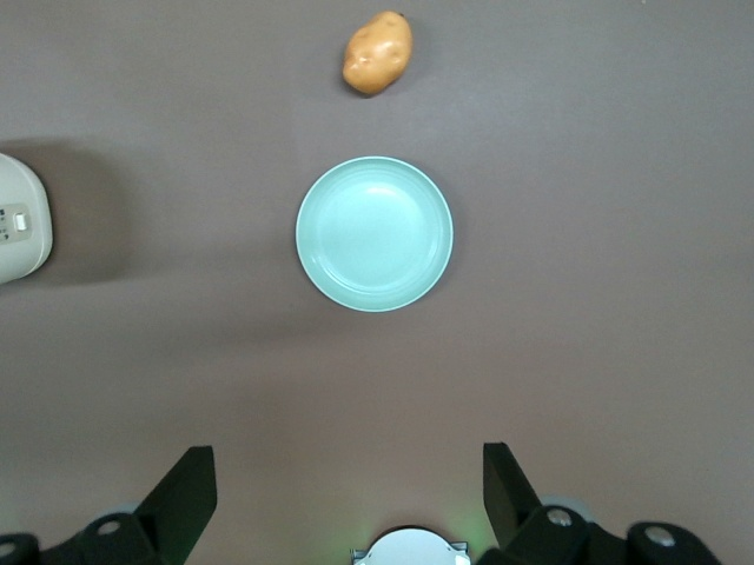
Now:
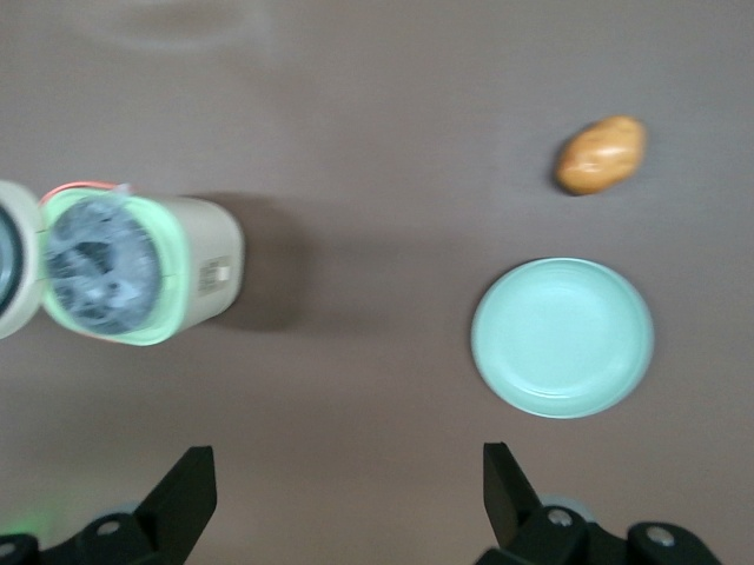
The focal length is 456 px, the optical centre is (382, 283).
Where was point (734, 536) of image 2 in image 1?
[551, 382]
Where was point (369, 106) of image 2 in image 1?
[150, 28]
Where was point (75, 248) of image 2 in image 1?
out of view
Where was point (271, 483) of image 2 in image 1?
[136, 435]
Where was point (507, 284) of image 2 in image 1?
[319, 191]
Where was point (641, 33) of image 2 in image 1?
out of view
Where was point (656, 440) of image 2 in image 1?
[479, 315]
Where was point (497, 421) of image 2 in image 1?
[339, 326]
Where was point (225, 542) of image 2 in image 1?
[103, 505]
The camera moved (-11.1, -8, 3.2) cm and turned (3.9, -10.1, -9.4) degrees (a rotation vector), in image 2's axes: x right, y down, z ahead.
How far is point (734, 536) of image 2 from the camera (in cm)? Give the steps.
In image 1: (551, 382)
Lens distortion: small
Without the rotation = (551, 382) rotated by (-3.9, 10.1, 9.4) degrees = (630, 461)
Parallax in x = 630 - 734 = -104 px
Pixels from centre = 630 - 382 = 248 px
Depth = (focal length * move right - pixels from centre * move ahead) / parallax = (456 * (-11.1) - 248 * 3.2) / (-104) = (-5061.6 - 793.6) / (-104) = -5855.2 / (-104) = 56.3 cm
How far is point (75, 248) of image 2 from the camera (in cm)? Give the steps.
In image 1: out of view, so can't triangulate
Depth ~ 46.0 cm
